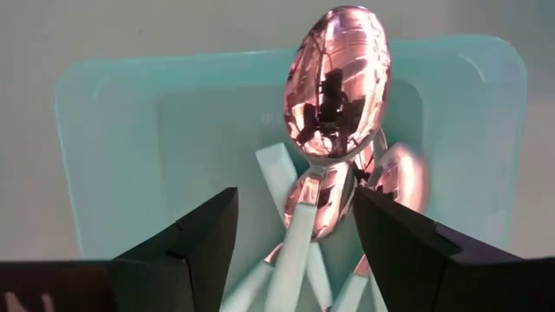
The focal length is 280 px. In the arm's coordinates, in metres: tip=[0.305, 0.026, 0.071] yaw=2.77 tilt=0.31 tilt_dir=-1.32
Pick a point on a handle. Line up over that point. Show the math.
Handle: pixel (286, 281)
Going straight down, the gripper lands at: (309, 186)
Gap right in the picture: about -0.014 m
Gap up in the picture: about -0.061 m
Picture right, in the arm's axes = (cos(yaw), sin(yaw)) = (cos(2.77), sin(2.77)) = (-0.932, 0.363)
Picture up, in the arm's axes = (-sin(yaw), cos(yaw)) = (-0.363, -0.932)
Move = gap right * picture right + gap up * picture up = -0.014 * (-0.932, 0.363) + (-0.061) * (-0.363, -0.932) = (0.035, 0.052) m
Target = tip + move = (0.305, 0.026) + (0.035, 0.052) = (0.340, 0.078) m
Length of the move = sqrt(0.035^2 + 0.052^2) = 0.063 m
Lined up already (within 0.02 m)? 0.063 >= 0.02, so no
